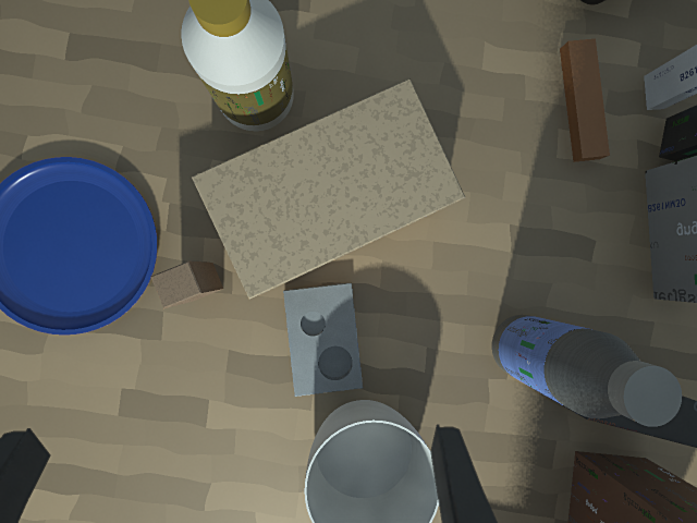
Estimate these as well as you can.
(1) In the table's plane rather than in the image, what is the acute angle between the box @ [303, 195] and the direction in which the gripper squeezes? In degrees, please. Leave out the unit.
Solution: 25
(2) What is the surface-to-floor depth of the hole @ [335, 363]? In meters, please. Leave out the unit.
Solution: 0.011
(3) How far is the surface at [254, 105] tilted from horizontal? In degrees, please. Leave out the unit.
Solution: 90
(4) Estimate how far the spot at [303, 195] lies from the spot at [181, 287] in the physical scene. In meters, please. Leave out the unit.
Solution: 0.099
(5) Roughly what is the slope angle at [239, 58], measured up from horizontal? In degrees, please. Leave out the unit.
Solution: 56
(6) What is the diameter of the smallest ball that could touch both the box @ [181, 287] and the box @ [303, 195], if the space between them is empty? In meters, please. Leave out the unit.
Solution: 0.023
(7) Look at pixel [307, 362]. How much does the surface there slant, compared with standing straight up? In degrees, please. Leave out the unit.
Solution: 90
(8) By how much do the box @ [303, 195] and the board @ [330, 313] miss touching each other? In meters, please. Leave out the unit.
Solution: 0.005
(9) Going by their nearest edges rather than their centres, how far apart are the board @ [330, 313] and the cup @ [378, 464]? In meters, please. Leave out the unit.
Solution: 0.010
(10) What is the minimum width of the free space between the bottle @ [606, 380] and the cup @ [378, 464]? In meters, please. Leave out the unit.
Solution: 0.083
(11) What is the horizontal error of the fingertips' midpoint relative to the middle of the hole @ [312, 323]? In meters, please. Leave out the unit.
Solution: 0.013
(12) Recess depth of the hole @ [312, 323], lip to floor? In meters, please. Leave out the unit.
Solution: 0.008
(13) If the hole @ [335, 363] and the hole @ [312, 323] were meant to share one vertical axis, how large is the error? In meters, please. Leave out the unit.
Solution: 0.035
